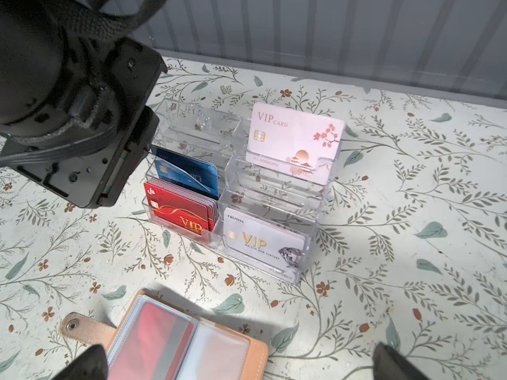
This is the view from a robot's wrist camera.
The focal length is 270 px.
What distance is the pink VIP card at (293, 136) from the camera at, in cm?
The depth is 25.7 centimetres.
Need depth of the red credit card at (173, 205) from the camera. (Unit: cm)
30.5 centimetres from the camera.
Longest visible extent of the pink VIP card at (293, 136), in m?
It's 0.087 metres long.
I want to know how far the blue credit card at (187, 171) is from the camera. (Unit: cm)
About 30.0 centimetres.
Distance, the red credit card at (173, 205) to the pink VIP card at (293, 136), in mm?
It comes to 148 millimetres.
